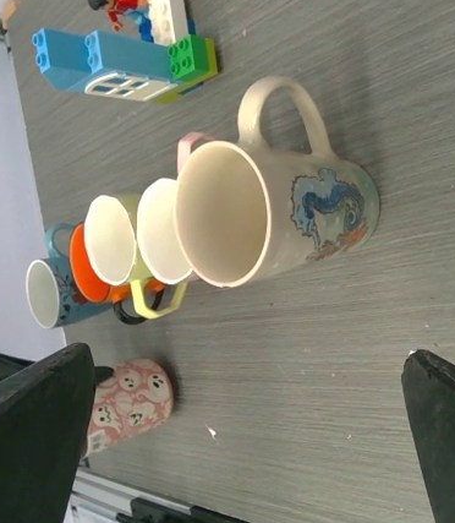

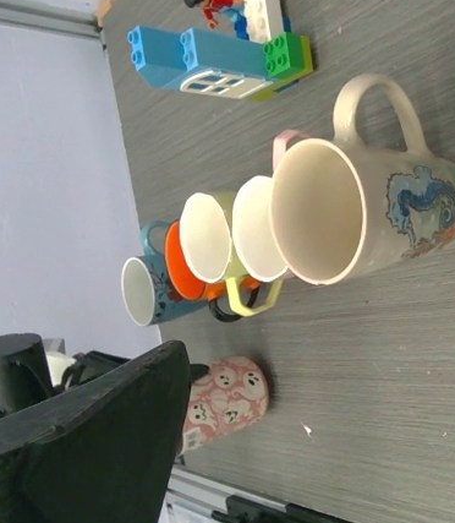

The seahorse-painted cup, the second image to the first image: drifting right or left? Left
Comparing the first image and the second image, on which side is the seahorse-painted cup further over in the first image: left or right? Left
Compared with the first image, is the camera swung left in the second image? Yes
